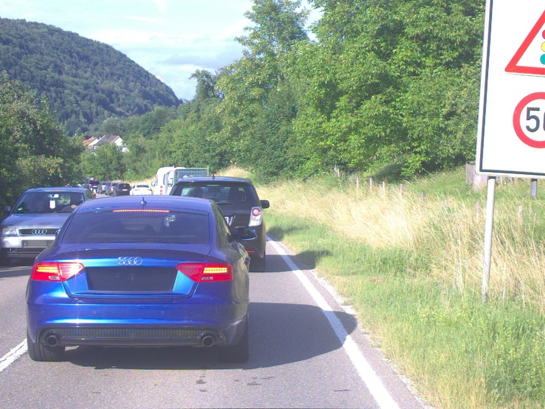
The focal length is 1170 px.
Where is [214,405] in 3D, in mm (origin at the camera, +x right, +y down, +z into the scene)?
(-396, 1367, 8005)

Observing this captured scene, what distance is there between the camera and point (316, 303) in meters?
15.0

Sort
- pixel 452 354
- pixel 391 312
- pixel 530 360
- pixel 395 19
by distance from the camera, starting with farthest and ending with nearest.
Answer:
pixel 395 19, pixel 391 312, pixel 452 354, pixel 530 360

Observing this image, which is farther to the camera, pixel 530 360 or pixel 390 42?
pixel 390 42

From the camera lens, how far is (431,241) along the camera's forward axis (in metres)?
22.6

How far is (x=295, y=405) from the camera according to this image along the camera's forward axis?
812 centimetres

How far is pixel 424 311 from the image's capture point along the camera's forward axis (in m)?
12.3

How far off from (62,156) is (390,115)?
1410cm

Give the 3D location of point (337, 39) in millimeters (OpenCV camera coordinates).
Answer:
(2933, -7432, 52799)

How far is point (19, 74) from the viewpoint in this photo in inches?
1900

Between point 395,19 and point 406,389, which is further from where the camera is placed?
point 395,19

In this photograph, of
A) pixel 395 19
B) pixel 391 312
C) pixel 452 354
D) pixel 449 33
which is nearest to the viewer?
pixel 452 354

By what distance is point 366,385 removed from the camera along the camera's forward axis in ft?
29.1

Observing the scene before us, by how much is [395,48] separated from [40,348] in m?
41.2

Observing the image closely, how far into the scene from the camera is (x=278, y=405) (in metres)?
8.08

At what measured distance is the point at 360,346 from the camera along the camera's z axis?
10976mm

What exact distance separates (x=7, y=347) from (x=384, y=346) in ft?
11.4

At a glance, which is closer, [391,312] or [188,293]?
[188,293]

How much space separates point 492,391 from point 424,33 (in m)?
40.6

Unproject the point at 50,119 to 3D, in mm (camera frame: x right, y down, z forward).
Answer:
(-9478, -3610, 49697)

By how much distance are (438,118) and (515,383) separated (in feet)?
129

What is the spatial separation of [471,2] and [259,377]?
4136 centimetres

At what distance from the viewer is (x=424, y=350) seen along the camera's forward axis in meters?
10.2
